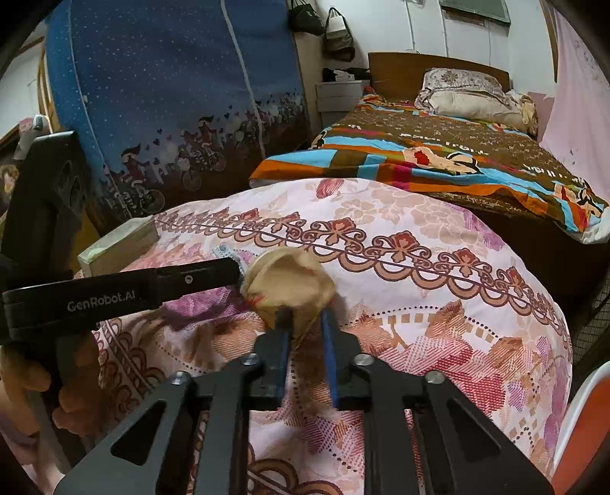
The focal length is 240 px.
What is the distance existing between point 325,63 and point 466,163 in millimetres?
2010

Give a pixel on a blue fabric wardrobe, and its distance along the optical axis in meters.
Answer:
(172, 95), 0.611 meters

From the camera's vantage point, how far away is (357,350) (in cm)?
8.6

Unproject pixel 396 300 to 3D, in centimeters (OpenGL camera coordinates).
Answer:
(5.4, -2.7, -12.6)

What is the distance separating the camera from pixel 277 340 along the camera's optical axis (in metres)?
0.094

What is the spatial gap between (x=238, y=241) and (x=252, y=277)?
6.4 centimetres

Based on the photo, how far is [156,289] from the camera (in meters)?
0.102

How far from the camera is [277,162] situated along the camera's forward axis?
53.8cm

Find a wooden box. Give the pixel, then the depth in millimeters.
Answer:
(118,248), 235 millimeters

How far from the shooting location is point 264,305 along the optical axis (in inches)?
4.62

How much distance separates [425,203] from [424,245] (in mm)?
49

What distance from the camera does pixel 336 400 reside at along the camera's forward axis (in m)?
0.064

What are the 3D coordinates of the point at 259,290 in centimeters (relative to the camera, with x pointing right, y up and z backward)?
(-2.4, -2.0, -12.7)

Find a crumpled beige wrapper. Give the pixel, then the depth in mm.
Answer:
[290, 284], 127 mm

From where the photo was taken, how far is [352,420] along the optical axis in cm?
8.9

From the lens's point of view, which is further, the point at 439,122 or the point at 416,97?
the point at 416,97

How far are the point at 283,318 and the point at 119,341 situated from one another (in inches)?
5.68

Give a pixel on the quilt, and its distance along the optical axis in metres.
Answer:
(439, 305), 0.117 metres

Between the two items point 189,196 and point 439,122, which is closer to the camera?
point 189,196

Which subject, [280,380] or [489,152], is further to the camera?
[489,152]

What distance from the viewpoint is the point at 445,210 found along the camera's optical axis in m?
0.168
